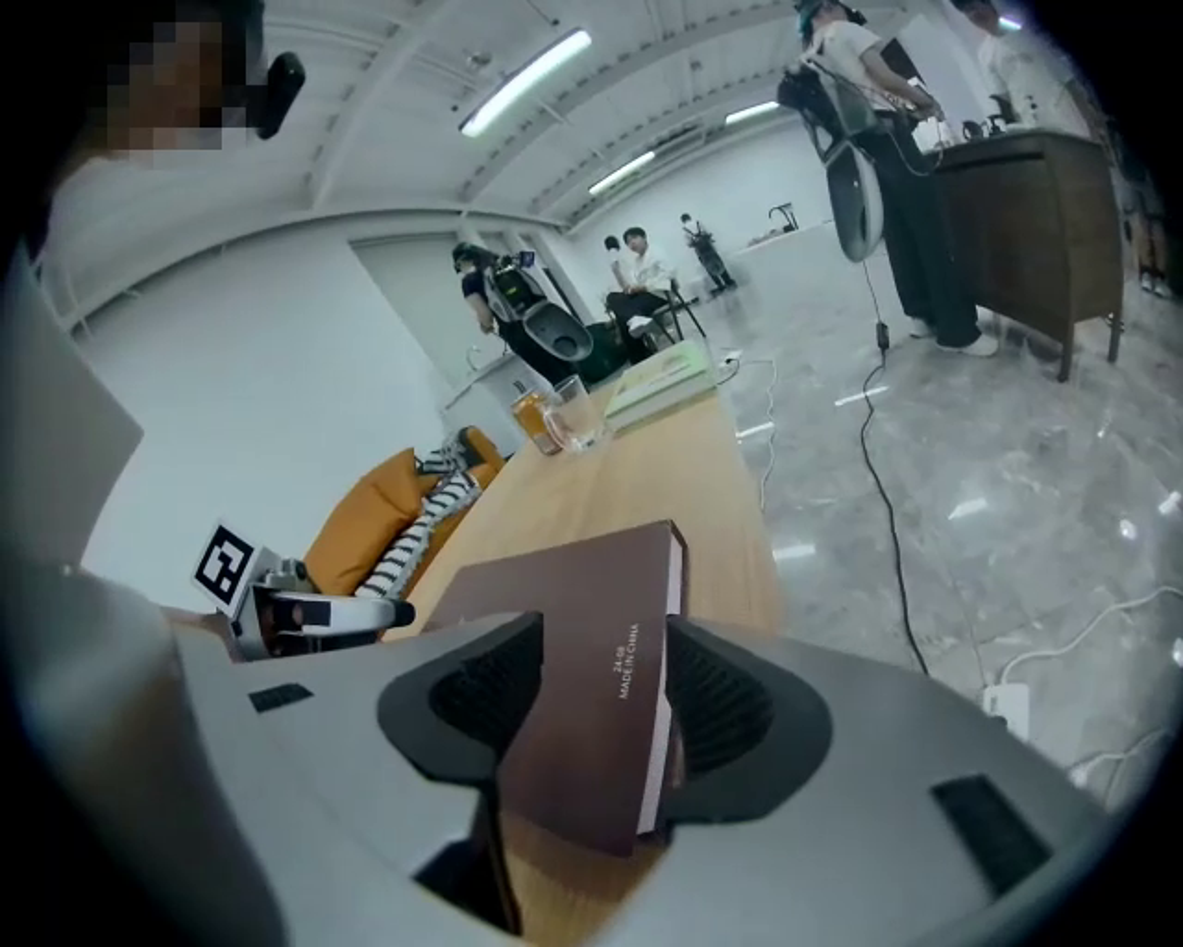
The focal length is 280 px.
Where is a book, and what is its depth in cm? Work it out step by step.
Position in the image: (679, 372)
Edge pixels: (607, 407), (711, 358)
Size in pixels = sqrt((711 - 607)^2 + (407 - 358)^2) = 115 px
Real size ≈ 17.1 cm
Depth = focal length * real size / size in pixels = 280 * 17.1 / 115 = 41.6 cm
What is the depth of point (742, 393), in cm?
126.5
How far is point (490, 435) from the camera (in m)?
1.987
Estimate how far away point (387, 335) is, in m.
1.709
